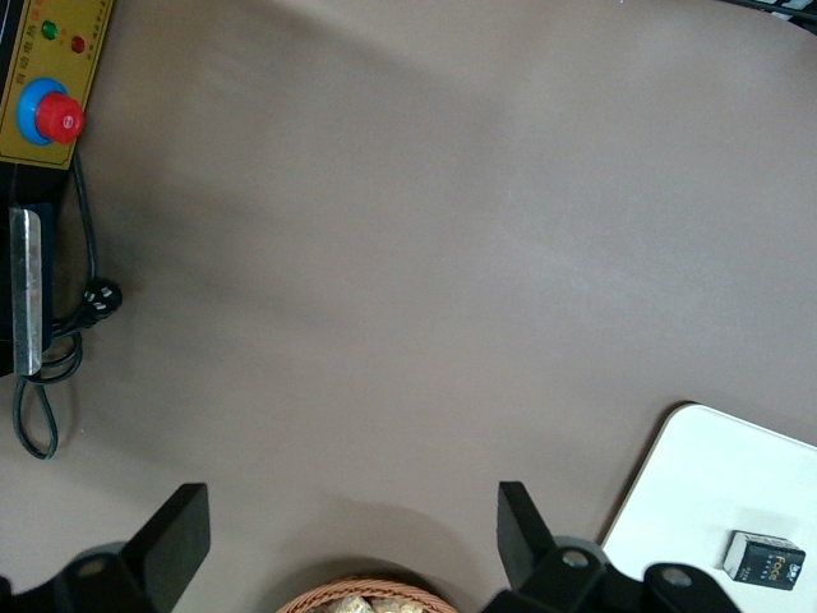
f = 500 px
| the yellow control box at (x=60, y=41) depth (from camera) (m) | 0.423 |
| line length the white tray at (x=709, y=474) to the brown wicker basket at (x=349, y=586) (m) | 0.418 |
